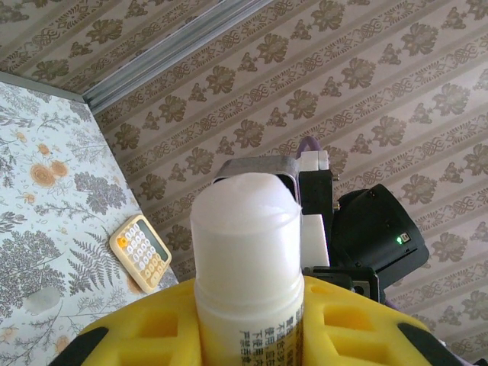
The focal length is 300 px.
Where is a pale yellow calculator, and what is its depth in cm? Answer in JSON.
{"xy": [136, 244], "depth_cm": 55.7}
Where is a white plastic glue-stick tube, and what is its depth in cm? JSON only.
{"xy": [245, 217], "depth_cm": 5.4}
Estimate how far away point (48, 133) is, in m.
0.519
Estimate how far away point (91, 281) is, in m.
0.453
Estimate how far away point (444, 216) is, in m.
0.636
